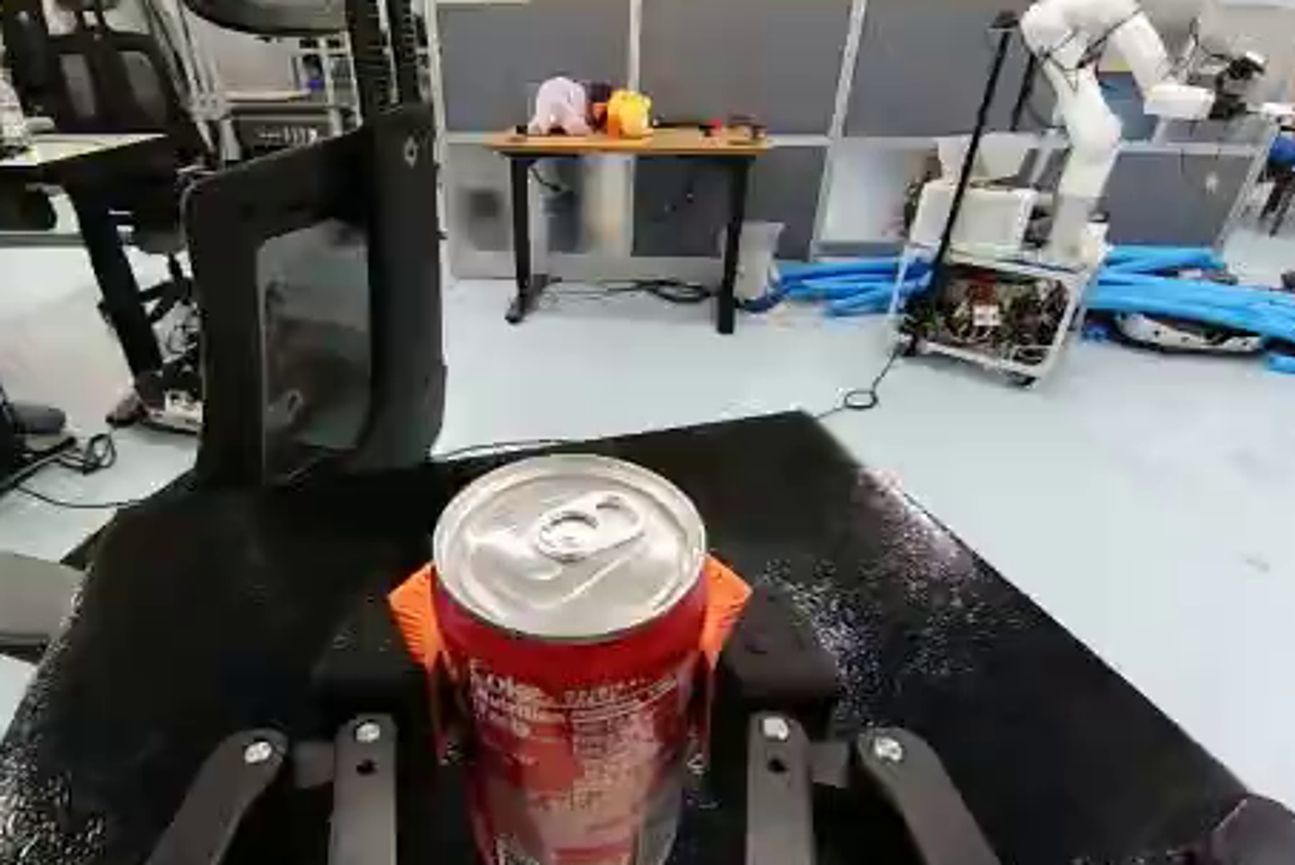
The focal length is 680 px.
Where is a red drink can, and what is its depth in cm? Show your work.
Pixel: (569, 558)
Edges: (457, 683), (694, 683)
Span in the image = 694 - 457 = 237 px
Real span ~ 4.6 cm
Distance from the camera = focal length * real span / span in the image = 680 * 4.6 / 237 = 13.2 cm
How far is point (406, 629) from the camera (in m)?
0.15
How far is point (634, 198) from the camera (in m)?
3.13
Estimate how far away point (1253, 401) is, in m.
2.29
